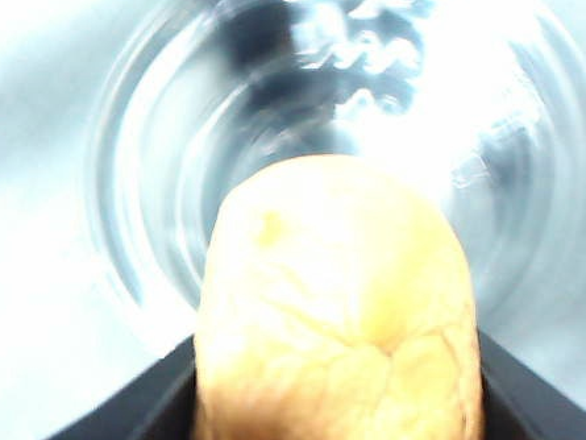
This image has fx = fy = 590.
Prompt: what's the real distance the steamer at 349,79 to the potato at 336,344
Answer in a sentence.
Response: In the real scene, the steamer at 349,79 and the potato at 336,344 are separated by 0.288 metres, point to point.

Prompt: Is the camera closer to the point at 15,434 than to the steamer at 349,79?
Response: no

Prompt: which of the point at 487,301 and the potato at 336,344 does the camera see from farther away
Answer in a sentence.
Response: Given the point at 487,301 and the potato at 336,344, the farther one from the lens is the point at 487,301.

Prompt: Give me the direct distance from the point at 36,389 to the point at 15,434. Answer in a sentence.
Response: The real-world distance between the point at 36,389 and the point at 15,434 is approximately 0.030 metres.

